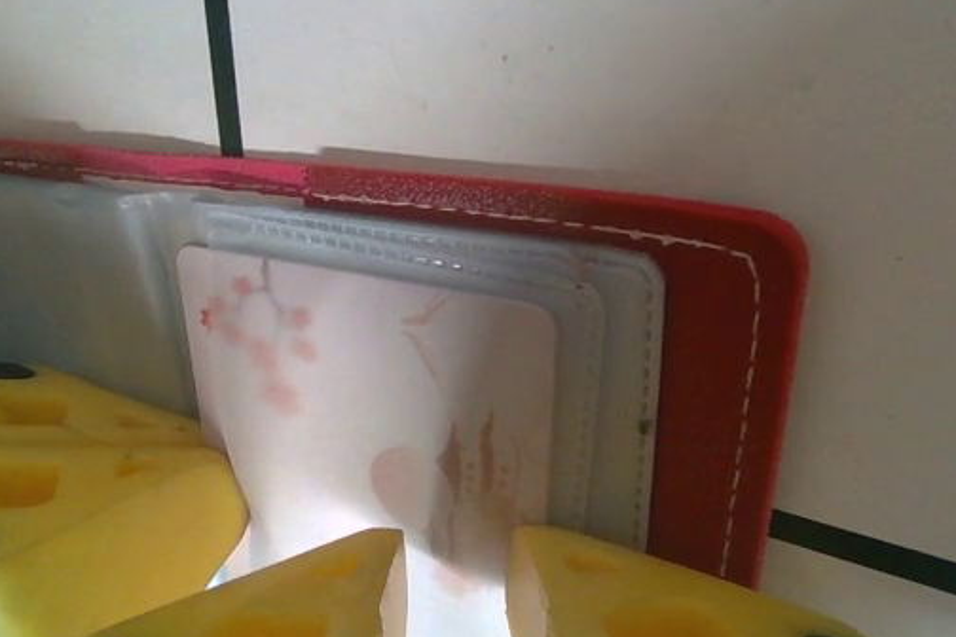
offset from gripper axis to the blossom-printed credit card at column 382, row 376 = Left: 0.010 meters, up: 0.020 meters
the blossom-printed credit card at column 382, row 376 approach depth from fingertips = 0.012 meters
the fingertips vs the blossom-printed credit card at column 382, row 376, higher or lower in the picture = Lower
